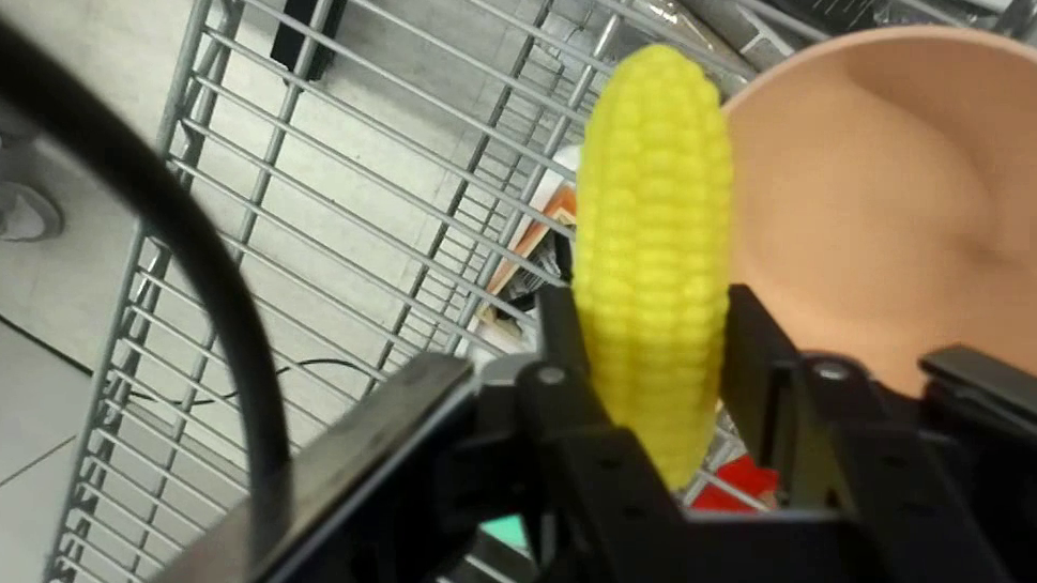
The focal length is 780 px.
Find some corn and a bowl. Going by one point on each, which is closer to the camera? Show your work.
Corn: at (653, 195), depth ≈ 14.6 cm
Bowl: at (889, 205), depth ≈ 25.5 cm
Depths: 14.6 < 25.5
Closer: corn
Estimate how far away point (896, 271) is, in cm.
26.1
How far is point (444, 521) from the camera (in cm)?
12.0
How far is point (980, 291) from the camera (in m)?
0.248
